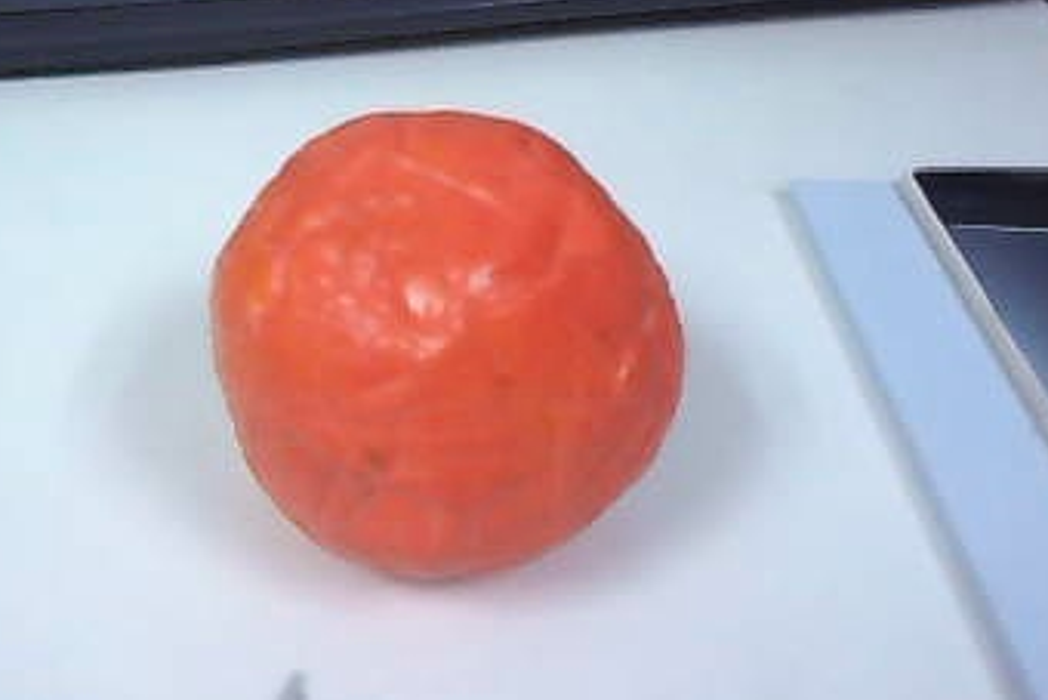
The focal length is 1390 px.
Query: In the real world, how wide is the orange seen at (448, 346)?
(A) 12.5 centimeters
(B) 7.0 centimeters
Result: B
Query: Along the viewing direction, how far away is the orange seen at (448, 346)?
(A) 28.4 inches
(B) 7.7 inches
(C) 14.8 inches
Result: B
